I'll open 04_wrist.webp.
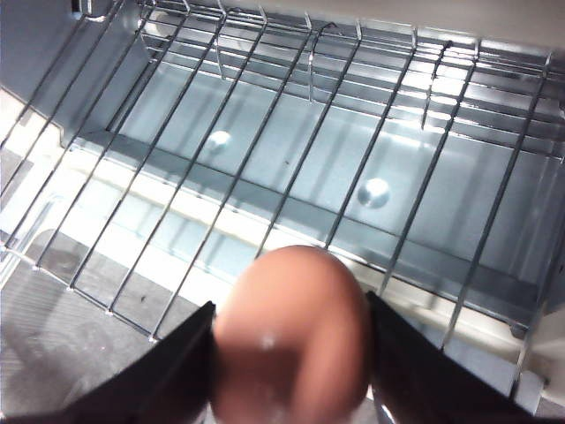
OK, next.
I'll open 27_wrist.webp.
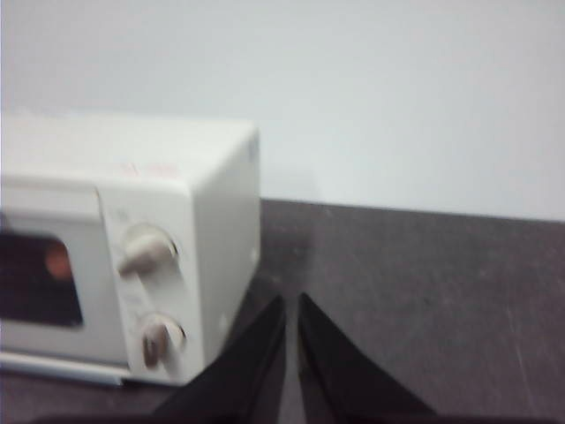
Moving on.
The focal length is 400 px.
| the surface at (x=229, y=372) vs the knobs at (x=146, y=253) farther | the knobs at (x=146, y=253) |
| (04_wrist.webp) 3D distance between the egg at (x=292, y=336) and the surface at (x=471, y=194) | 5.6 inches |
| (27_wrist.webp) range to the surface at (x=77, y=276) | 11.6 inches |
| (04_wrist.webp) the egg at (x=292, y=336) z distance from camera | 3.4 inches |
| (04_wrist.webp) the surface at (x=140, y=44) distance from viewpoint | 10.5 inches |
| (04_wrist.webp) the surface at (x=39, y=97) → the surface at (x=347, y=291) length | 8.5 inches |
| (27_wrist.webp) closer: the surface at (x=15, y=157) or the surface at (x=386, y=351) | the surface at (x=15, y=157) |
